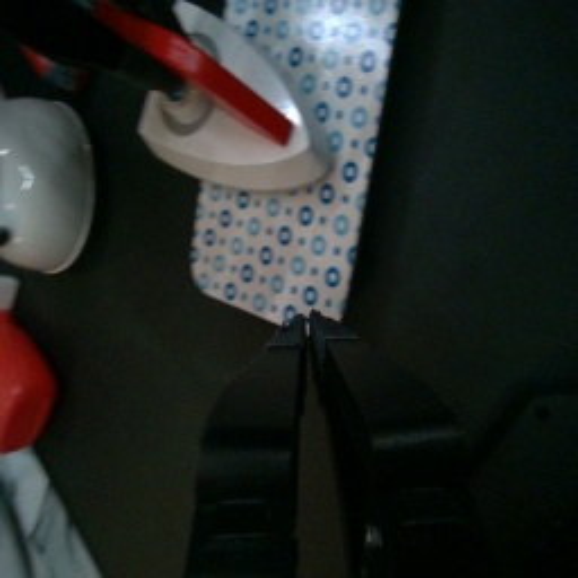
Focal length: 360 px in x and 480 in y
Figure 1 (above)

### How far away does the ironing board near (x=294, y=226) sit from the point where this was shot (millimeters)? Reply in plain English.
The camera is 217 mm from the ironing board near (x=294, y=226).

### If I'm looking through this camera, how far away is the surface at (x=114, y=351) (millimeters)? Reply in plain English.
333 mm.

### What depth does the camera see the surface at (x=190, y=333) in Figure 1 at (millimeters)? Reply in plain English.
I'd say 294 mm.

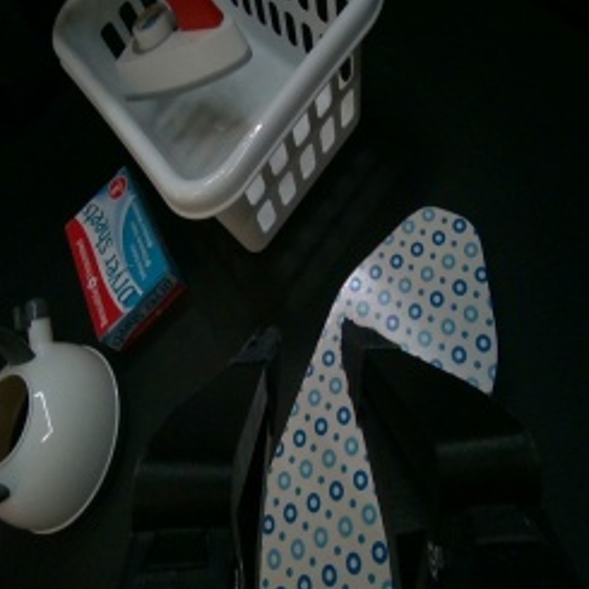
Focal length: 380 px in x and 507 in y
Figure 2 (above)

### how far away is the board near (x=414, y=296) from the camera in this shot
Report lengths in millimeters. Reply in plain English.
259 mm.

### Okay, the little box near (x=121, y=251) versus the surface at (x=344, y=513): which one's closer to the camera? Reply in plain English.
Pretty sure it's the surface at (x=344, y=513).

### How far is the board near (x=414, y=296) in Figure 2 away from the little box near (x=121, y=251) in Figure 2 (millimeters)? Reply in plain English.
About 275 mm apart.

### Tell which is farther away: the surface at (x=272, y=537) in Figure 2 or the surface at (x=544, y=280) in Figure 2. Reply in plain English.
The surface at (x=544, y=280) in Figure 2.

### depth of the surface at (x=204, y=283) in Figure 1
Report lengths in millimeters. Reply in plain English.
Approximately 247 mm.

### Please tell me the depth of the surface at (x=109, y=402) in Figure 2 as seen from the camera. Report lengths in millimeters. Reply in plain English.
The camera is 332 mm from the surface at (x=109, y=402) in Figure 2.

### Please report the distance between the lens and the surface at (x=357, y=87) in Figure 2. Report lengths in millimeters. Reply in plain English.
The surface at (x=357, y=87) in Figure 2 sits about 331 mm away.

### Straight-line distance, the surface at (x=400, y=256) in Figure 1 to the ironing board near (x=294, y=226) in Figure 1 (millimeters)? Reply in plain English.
Best guess: 69 mm.

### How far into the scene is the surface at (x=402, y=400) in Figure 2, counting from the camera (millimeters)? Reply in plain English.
Close to 90 mm.

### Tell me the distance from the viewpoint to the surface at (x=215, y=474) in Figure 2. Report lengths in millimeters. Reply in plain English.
The depth is 71 mm.

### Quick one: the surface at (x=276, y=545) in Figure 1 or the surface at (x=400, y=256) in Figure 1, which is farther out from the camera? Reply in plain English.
I think the surface at (x=400, y=256) in Figure 1.

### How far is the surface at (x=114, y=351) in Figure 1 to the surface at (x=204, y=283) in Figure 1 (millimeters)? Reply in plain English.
Approximately 145 mm.

